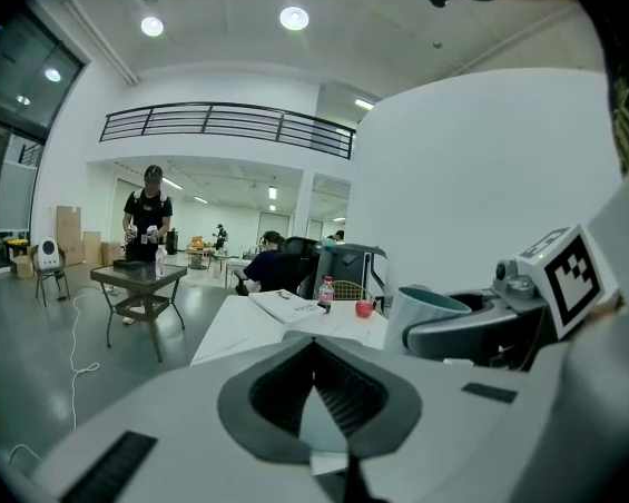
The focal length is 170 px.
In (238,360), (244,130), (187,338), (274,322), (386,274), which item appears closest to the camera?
(238,360)

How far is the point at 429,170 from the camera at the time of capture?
55.19 inches

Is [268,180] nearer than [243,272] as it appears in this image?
No

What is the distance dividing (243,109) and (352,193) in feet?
9.292

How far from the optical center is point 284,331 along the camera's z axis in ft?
1.586

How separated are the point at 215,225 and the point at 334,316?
221.81 inches

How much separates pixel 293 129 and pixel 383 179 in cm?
216.2

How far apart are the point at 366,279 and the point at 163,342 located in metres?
2.001

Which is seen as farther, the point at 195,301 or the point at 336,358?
the point at 195,301

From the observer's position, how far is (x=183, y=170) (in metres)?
3.447

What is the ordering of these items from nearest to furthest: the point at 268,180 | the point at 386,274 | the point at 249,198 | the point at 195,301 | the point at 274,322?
the point at 274,322 → the point at 386,274 → the point at 195,301 → the point at 268,180 → the point at 249,198

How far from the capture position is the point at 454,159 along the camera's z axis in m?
1.126

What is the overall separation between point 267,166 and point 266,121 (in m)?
1.034

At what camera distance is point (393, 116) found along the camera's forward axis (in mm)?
1946

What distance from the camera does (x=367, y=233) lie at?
92.47 inches

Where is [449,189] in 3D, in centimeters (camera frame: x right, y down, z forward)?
(116.9, -54.0, 119.6)

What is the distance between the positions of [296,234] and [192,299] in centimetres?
201.7

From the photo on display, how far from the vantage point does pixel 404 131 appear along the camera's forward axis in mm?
1739

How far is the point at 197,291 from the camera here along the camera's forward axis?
252.0 cm

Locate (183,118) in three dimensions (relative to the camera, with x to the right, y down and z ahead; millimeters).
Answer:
(-2653, -2745, 2354)

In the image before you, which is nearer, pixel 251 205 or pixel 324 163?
pixel 324 163

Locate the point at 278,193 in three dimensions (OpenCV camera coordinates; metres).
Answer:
(-1.032, -1.711, 4.695)

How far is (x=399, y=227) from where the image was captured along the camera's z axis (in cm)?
176.0
